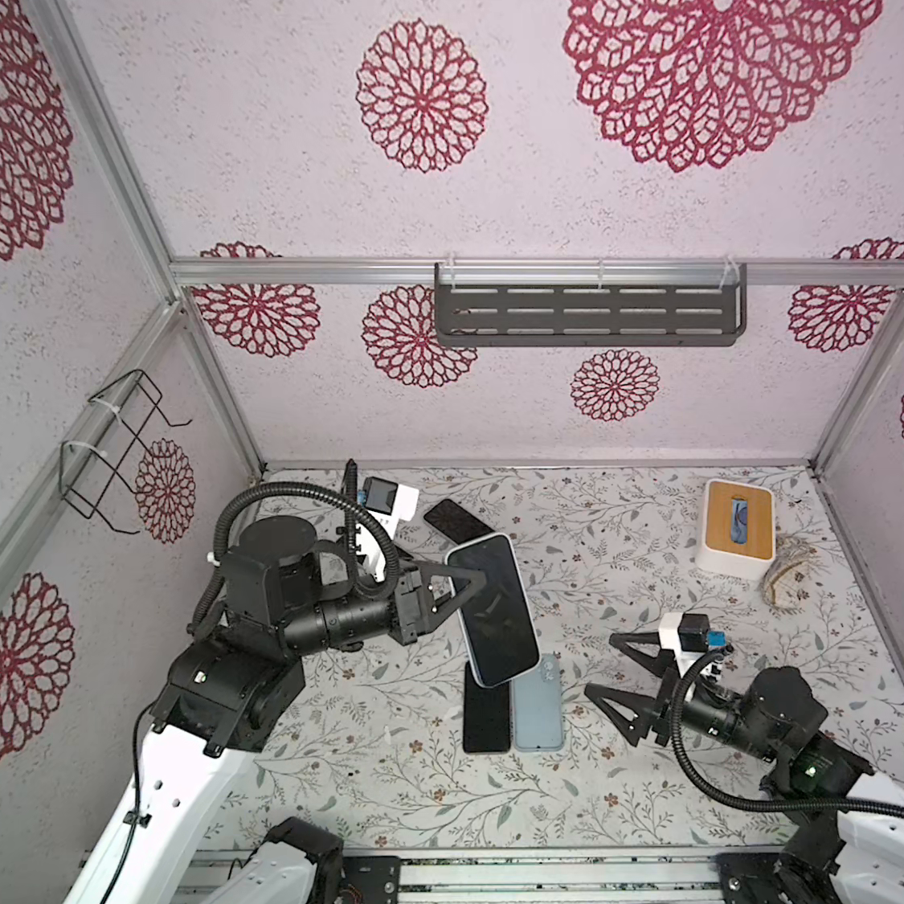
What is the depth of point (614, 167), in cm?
84.1
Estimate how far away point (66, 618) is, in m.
0.756
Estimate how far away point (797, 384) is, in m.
1.138
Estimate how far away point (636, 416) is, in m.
1.205
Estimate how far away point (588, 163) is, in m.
0.839
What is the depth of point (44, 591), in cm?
72.0
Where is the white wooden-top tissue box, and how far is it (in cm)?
(739, 519), 110.5 cm
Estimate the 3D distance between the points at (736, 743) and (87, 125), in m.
1.084
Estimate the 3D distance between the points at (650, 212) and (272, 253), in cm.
58.4
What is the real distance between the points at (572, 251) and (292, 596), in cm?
72.6
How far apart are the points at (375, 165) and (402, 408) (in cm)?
43.7
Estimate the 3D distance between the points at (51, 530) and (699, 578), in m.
0.947
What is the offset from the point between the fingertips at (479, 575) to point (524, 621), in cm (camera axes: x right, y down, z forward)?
4.5, 5.0, 2.9
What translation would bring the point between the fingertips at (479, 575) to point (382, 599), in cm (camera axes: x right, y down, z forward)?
-8.1, 1.4, -6.8
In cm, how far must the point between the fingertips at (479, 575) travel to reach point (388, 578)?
11.0
